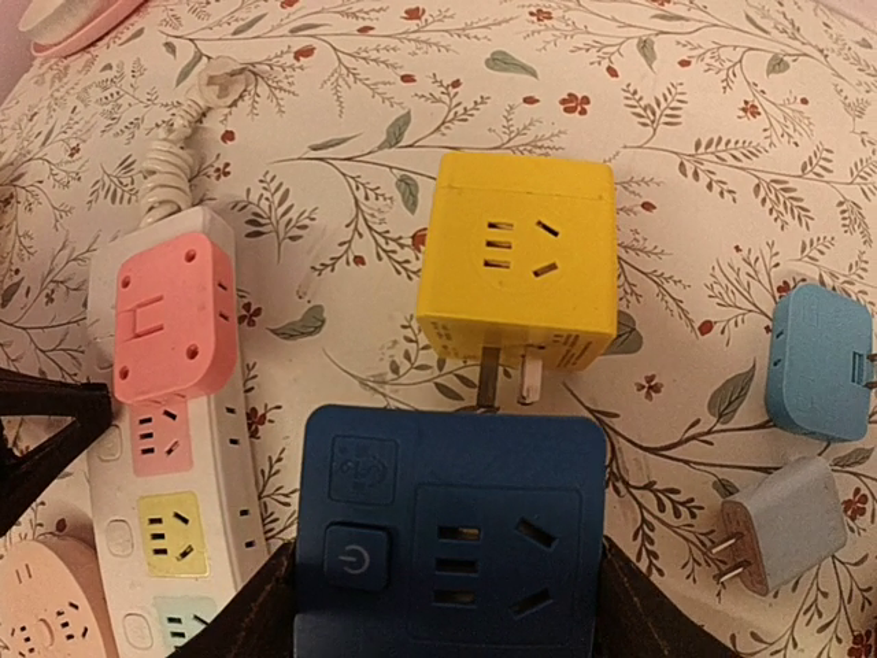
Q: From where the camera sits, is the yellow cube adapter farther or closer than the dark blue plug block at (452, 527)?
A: farther
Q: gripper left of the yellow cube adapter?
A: yes
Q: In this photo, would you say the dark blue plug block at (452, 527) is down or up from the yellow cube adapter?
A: down
